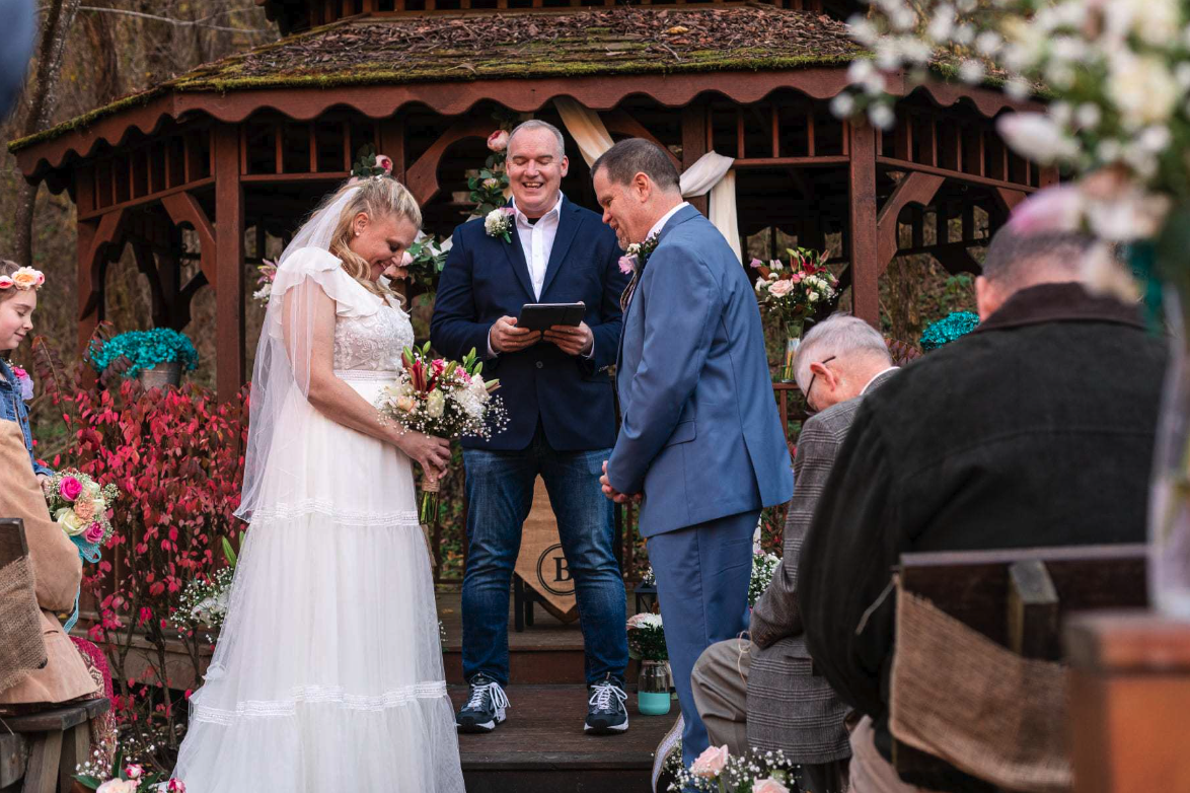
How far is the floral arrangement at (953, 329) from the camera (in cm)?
847.7
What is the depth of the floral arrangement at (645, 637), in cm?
591.8
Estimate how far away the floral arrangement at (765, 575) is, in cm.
622.3
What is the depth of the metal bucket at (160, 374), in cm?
803.9
